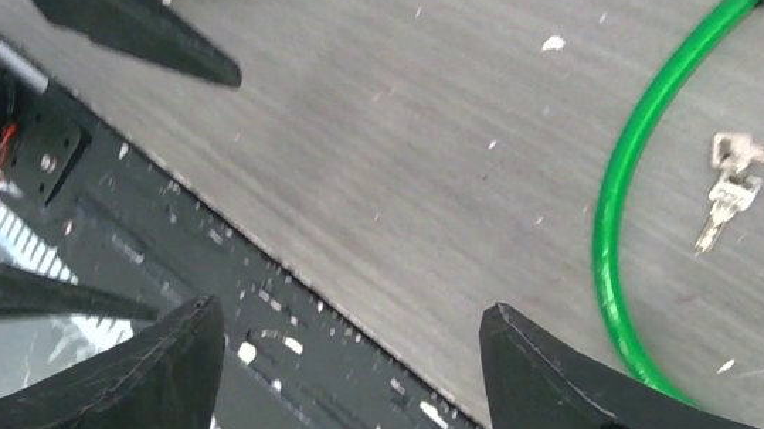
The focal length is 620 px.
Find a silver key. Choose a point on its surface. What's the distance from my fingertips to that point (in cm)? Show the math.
Where the fingertips would meet: at (350, 312), depth ≈ 14.9 cm
Silver key: at (737, 187), depth ≈ 28.8 cm
Ahead = object depth − fingertip depth = 28.8 − 14.9 = 13.9 cm
Right of the fingertips ≈ 18.0 cm
Down from the fingertips ≈ -4.3 cm
Straight-line distance = √(ahead² + right² + down²) = √(13.9² + 18.0² + (-4.3)²) = 23.1 cm
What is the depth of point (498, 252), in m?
0.331
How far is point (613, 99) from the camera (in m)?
0.316
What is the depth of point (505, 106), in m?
0.337
